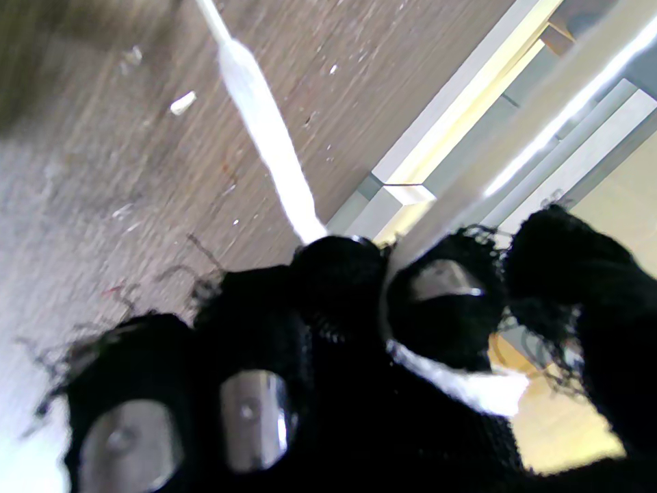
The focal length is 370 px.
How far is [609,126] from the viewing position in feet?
1.38

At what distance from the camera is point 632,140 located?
41.5 centimetres

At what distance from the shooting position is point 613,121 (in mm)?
418

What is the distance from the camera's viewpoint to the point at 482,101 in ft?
1.37

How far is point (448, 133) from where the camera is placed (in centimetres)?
43.6
